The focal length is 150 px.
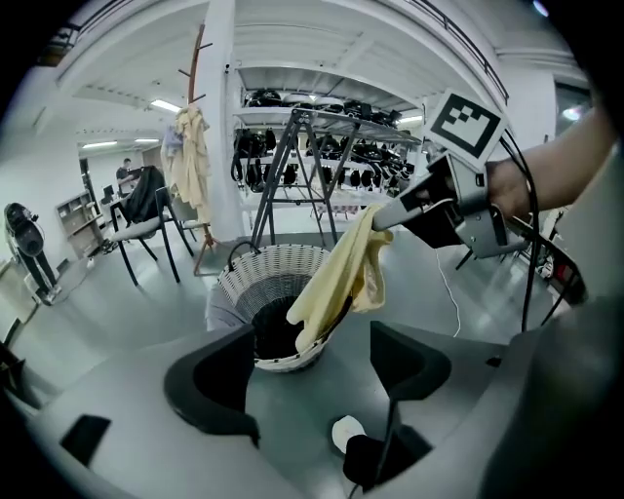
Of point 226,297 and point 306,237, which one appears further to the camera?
point 306,237

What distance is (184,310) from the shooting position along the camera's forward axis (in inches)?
26.72

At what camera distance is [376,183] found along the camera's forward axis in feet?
6.883

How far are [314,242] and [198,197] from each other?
1.005 m

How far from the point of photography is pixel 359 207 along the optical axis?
7.450ft

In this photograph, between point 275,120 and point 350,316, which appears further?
point 275,120

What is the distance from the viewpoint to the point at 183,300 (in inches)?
28.80

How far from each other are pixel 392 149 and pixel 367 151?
0.803 meters

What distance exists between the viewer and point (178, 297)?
0.740 metres

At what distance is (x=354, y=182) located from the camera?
2.000 meters

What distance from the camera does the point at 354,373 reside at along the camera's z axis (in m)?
0.520

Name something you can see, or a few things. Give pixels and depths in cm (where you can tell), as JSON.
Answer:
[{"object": "yellow garment", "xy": [335, 284]}, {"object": "laundry basket", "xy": [262, 277], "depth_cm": 57.9}]

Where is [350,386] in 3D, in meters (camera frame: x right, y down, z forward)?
(0.164, 0.555, 0.476)

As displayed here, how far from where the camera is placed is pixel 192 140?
55.2cm

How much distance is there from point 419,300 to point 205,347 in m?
1.168

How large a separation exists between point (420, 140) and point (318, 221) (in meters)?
0.898

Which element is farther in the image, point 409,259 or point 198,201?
point 409,259

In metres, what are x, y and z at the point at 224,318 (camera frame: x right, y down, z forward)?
(-0.223, 0.170, 0.332)
